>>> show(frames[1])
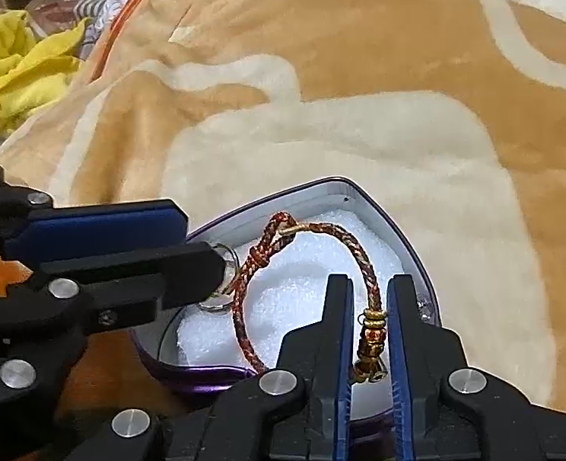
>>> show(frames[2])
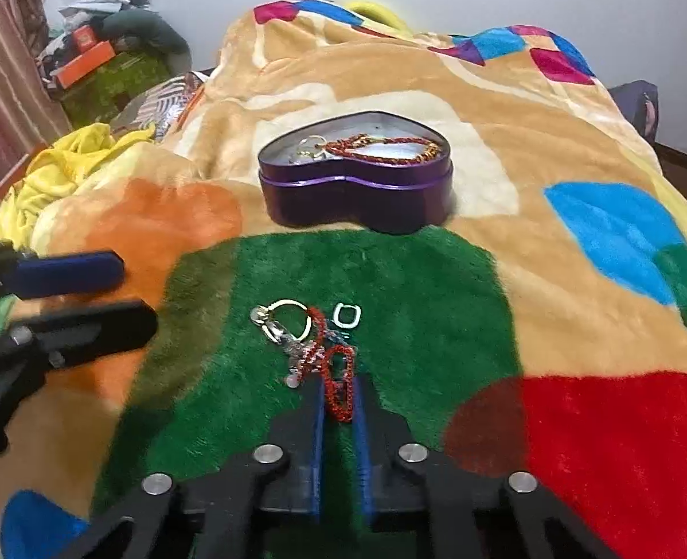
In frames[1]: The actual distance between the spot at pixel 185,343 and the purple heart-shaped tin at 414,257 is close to 0.081 m.
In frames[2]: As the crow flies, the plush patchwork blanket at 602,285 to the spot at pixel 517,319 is 0.051 m.
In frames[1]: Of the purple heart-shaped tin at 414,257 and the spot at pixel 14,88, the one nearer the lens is the purple heart-shaped tin at 414,257.
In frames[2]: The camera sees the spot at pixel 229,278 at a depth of 0.161 m.
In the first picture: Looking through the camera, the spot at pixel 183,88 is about 0.271 m away.
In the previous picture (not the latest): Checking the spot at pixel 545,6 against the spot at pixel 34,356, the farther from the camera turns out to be the spot at pixel 545,6.
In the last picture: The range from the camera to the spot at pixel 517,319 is 0.121 m.
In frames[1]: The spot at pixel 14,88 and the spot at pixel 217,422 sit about 0.550 m from each other.
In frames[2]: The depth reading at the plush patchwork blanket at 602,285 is 0.127 m.
